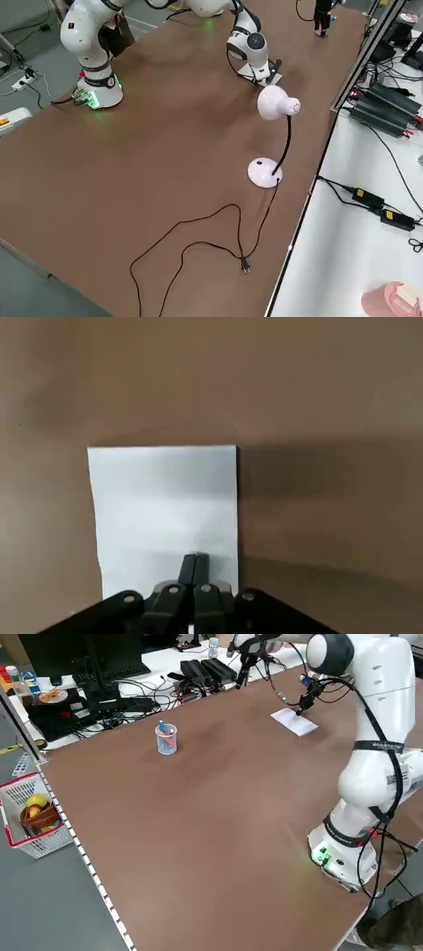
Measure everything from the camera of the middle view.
closest between the paper @ column 162, row 503 and point column 75, row 500: paper @ column 162, row 503
point column 339, row 482 depth from viewpoint (centimeters): 12.3
point column 51, row 582 range from camera (centimeters): 27.3
point column 173, row 408 distance from point column 75, row 500 (centimeters): 13.8
